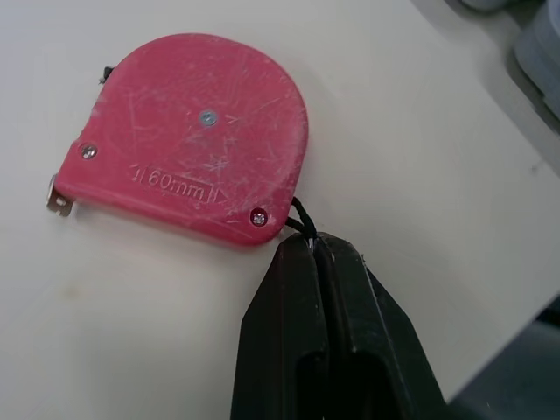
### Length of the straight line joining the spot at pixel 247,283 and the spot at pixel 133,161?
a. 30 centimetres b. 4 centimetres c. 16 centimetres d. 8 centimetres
b. 4 centimetres

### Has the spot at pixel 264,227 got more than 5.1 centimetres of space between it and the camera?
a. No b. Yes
b. Yes

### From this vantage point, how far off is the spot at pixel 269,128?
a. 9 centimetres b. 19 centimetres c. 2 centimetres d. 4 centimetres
a. 9 centimetres

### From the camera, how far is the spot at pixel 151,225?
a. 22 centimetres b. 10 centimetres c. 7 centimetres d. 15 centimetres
b. 10 centimetres

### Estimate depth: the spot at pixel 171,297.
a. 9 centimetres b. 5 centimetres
a. 9 centimetres

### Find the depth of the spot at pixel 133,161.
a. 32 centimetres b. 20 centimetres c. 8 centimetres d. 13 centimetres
c. 8 centimetres

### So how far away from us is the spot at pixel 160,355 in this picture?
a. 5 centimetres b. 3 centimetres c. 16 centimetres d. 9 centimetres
d. 9 centimetres

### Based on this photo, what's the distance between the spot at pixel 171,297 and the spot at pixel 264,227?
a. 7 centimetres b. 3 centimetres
b. 3 centimetres

